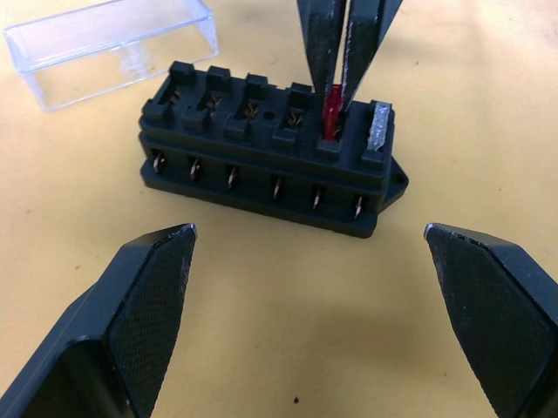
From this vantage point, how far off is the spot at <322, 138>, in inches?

about 4.6 in

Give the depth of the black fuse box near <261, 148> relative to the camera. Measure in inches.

about 4.6 in

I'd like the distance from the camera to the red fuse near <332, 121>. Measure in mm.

about 118 mm

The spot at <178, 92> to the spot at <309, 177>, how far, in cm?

about 6.2 cm

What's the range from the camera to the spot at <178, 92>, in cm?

about 13.2 cm

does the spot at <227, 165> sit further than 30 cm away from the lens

no

